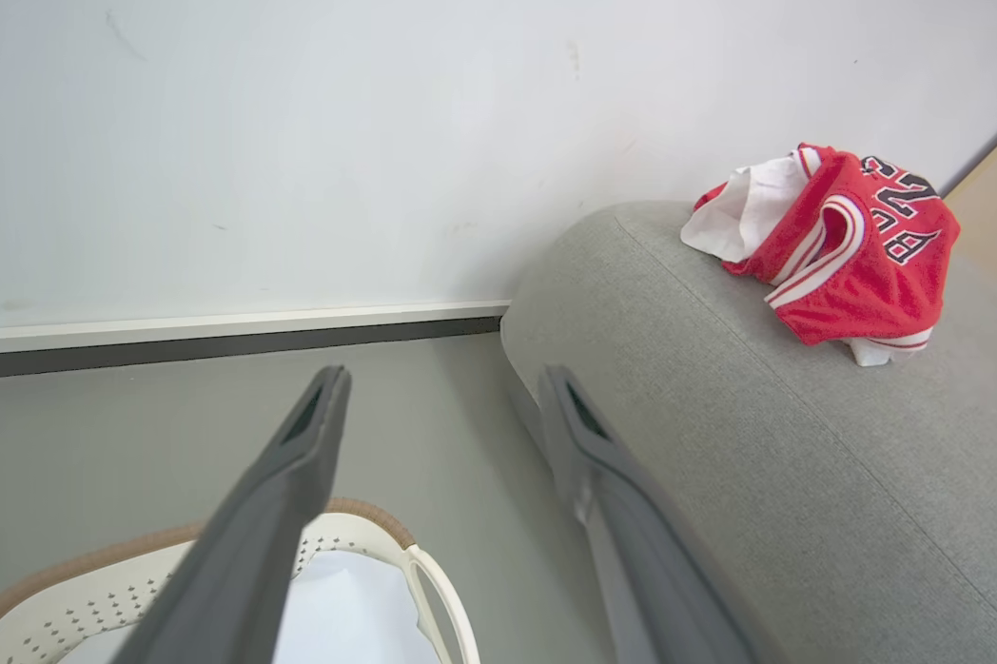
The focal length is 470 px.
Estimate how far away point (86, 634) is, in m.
0.327
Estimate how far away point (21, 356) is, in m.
0.500
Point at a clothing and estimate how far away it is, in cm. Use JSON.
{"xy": [850, 245], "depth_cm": 35.1}
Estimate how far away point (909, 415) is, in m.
0.349
